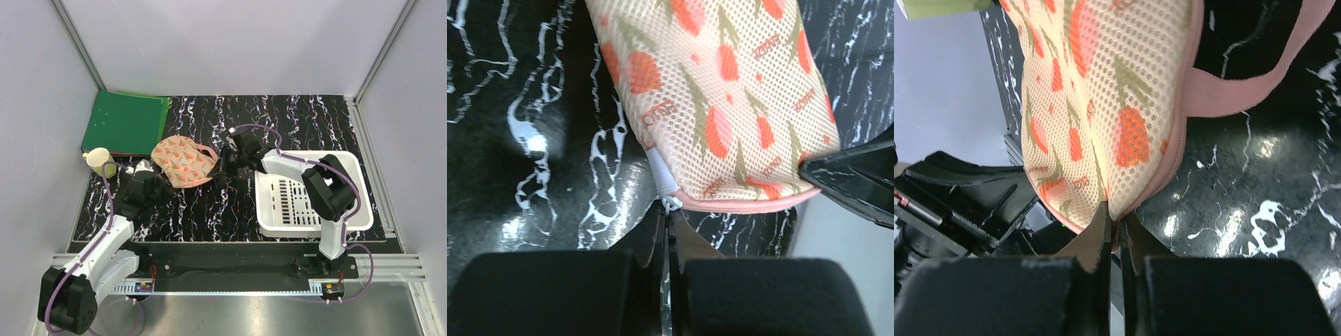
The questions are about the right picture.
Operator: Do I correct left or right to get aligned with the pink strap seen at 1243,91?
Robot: Right.
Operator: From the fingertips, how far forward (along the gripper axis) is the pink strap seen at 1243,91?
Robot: About 34 millimetres.
